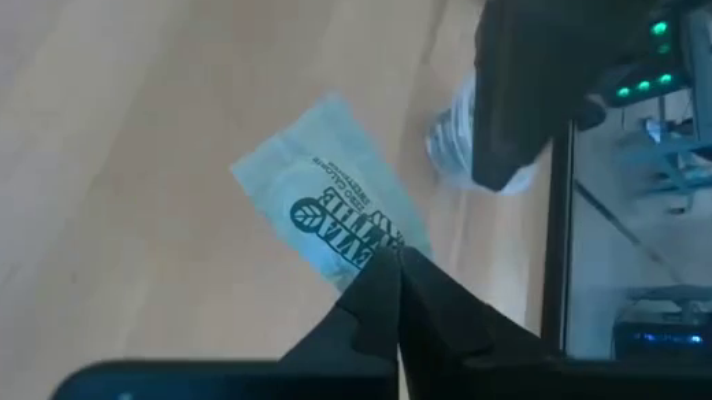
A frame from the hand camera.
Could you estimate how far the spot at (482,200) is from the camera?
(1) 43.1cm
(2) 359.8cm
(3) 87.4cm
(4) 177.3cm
(1)

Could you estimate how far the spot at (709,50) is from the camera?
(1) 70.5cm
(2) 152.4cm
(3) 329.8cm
(3)

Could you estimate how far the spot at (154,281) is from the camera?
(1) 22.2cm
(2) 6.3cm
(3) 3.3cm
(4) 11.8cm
(1)

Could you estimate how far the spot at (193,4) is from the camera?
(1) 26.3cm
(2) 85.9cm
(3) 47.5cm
(1)

